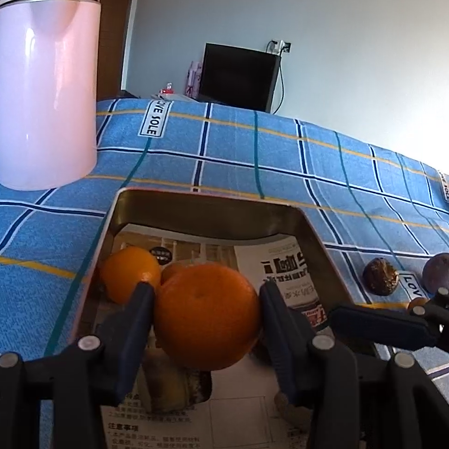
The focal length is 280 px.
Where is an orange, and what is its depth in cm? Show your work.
Location: (207, 309)
Edge pixels: (154, 323), (260, 310)
Apparent size = √((260 − 154)² + (323 − 310)²) = 107 px
True size ≈ 4.1 cm
Distance from the camera = focal length × true size / apparent size = 280 × 4.1 / 107 = 10.7 cm
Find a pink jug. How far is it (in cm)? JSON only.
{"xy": [46, 37], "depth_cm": 19.1}
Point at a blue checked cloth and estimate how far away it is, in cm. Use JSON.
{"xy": [9, 265], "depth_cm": 17.2}
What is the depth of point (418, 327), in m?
0.096
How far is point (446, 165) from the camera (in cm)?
92.2
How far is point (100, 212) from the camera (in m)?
0.253
